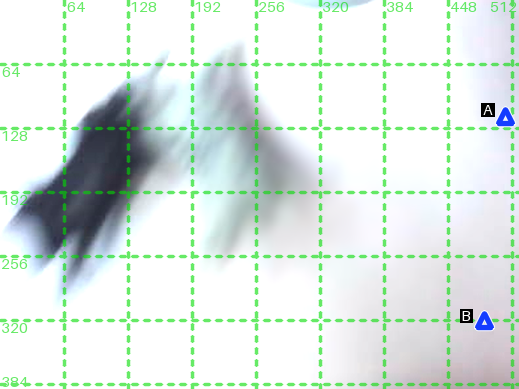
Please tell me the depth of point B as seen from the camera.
Roughly 5.9in
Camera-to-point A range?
Roughly 5.8in
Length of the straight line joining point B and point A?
Roughly 2.0in
